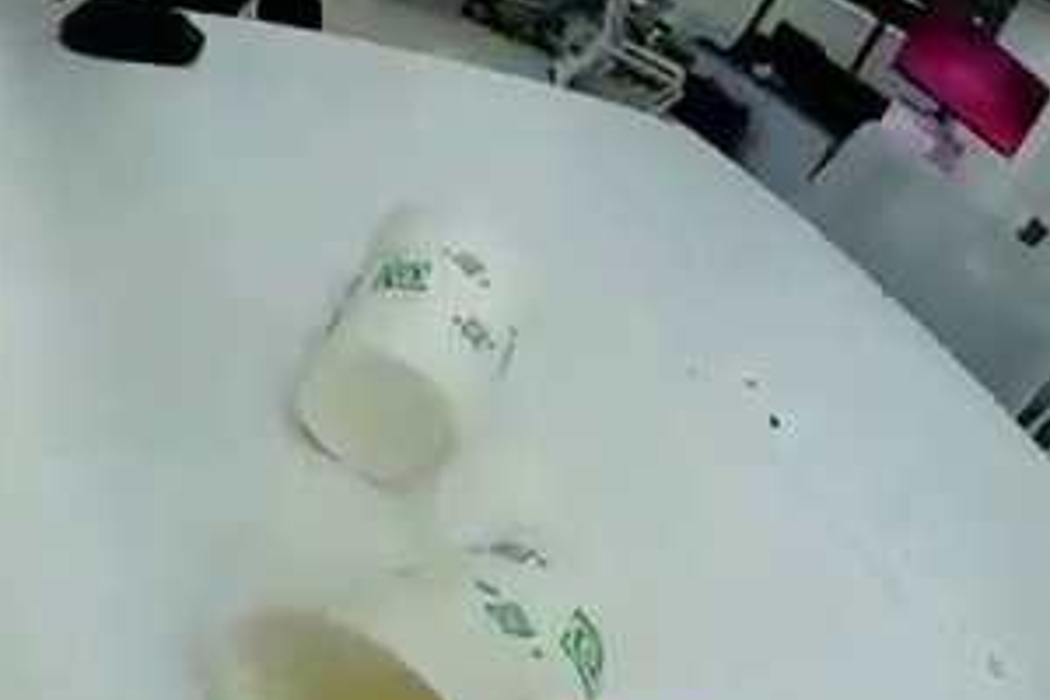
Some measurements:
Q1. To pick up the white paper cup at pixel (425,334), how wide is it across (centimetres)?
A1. 5.2 cm

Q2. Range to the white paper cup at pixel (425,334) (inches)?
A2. 8.6 in

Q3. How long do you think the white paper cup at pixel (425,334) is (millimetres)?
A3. 95 mm

